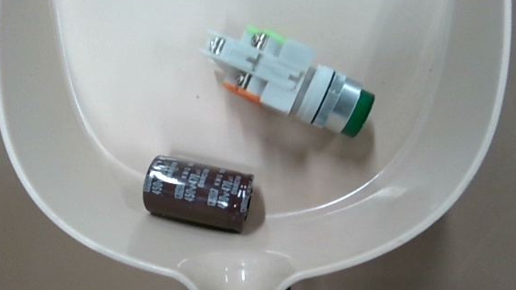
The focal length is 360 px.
The object referred to as the dark cylinder is roughly 2 inches long.
